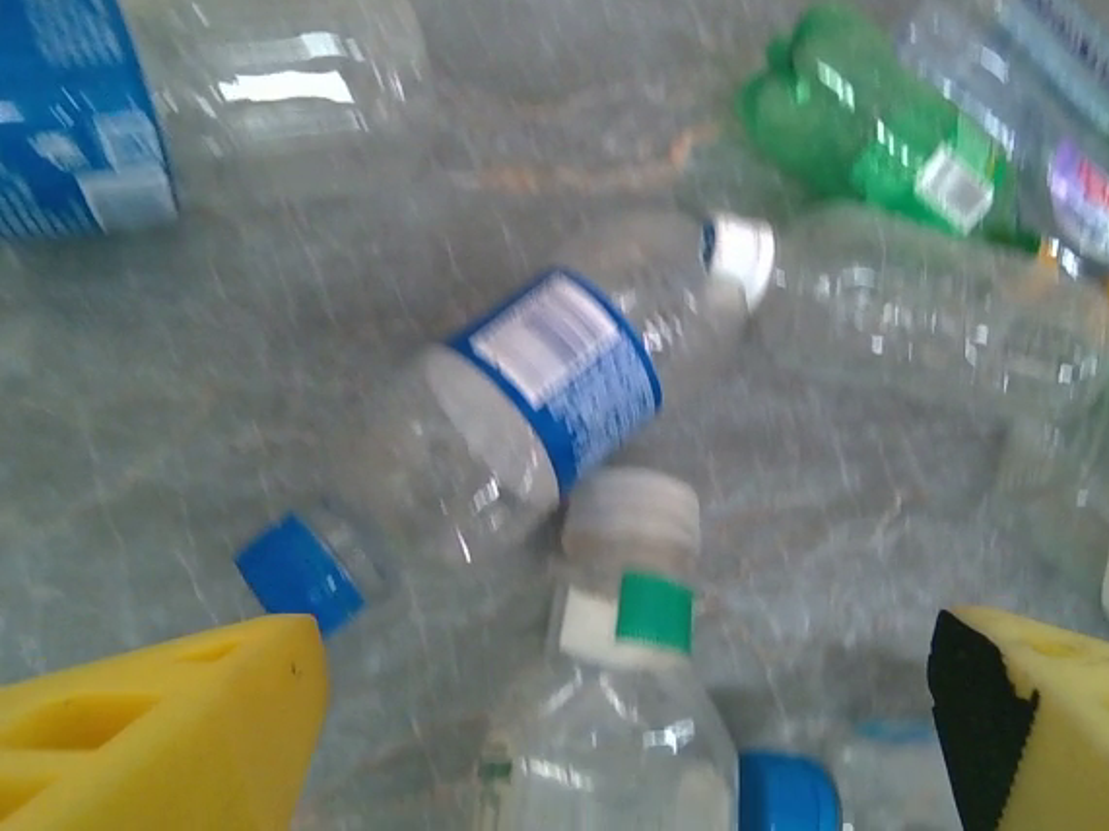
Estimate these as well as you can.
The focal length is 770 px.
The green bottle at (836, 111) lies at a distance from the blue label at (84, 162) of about 0.241 m.
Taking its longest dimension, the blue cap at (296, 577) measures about 0.028 m.
